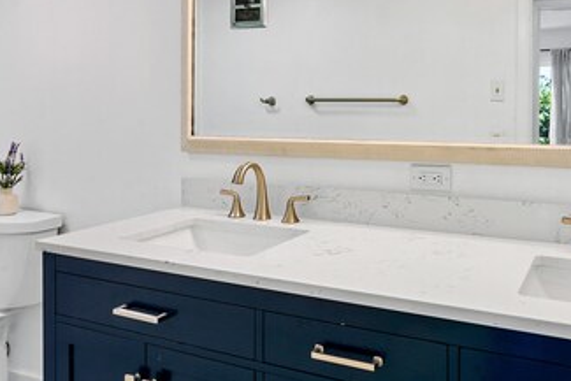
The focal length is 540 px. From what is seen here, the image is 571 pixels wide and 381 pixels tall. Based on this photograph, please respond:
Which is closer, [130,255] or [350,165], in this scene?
[130,255]

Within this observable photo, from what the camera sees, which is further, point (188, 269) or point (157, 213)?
point (157, 213)

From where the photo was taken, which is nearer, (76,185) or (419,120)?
(419,120)

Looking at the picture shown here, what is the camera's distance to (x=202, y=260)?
1388 millimetres

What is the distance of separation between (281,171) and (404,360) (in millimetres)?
948

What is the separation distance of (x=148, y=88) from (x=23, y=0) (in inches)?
32.5

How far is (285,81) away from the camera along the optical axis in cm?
185

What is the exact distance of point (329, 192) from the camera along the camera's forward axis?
5.90 feet

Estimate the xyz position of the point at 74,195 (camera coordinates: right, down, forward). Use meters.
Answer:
(-0.87, 0.01, 2.45)

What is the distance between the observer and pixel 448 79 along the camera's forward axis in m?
1.55

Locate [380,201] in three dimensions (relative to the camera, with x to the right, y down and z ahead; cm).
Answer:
(30, 3, 170)

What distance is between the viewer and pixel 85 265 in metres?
1.58

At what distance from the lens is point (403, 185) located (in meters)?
1.69

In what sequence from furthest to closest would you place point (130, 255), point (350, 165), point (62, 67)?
point (62, 67), point (350, 165), point (130, 255)

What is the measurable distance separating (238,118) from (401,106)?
62 cm

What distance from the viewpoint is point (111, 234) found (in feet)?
5.57

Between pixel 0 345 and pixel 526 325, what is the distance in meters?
2.34

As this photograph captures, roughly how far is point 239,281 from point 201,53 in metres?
1.04

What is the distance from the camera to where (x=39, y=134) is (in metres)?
2.53

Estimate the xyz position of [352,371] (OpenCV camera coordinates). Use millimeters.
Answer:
(144, 368, 1154)

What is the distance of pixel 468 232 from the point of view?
1.56m

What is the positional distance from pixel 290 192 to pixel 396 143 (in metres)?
0.42

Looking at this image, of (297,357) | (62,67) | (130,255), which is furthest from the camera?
(62,67)
